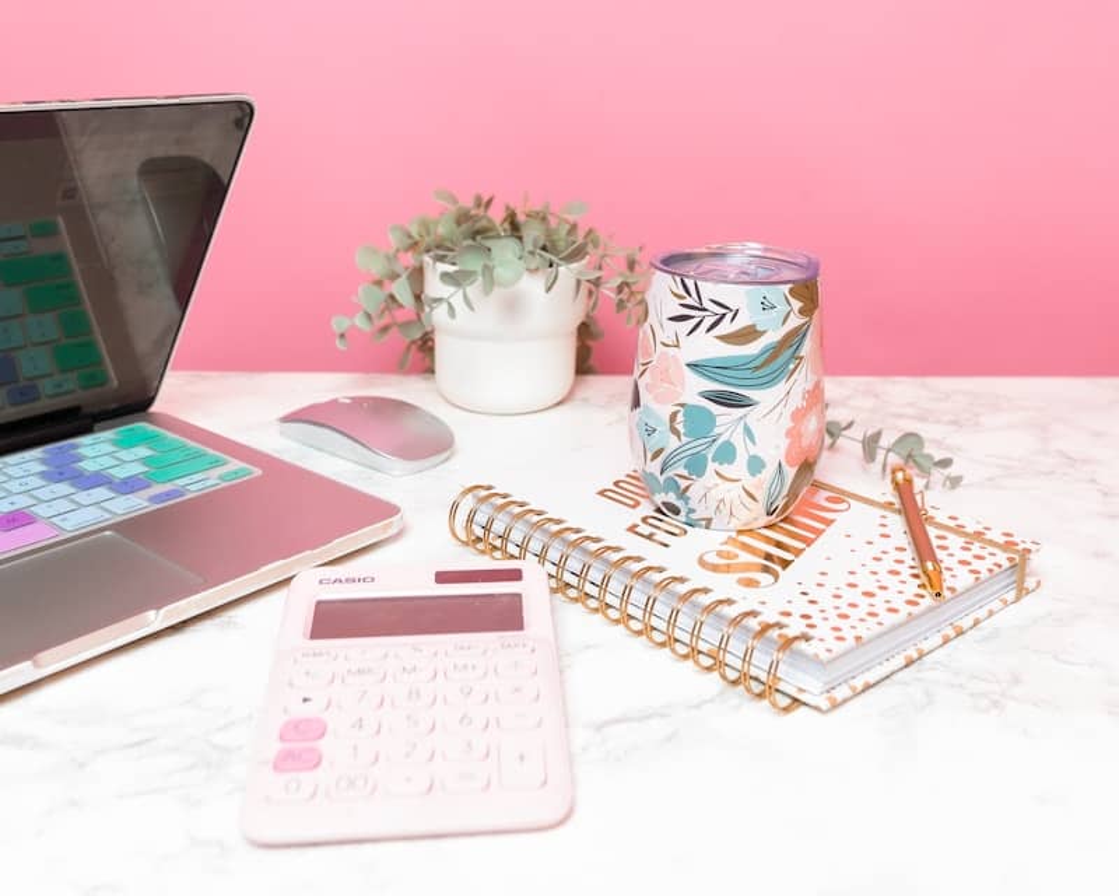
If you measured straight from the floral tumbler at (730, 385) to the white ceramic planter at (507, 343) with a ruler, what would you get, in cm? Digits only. 20.3
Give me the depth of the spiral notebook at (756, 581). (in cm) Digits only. 67.6
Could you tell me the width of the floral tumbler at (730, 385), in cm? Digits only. 7.9
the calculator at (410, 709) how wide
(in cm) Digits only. 9.9
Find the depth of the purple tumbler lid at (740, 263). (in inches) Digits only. 28.8
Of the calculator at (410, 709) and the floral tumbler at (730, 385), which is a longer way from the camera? floral tumbler
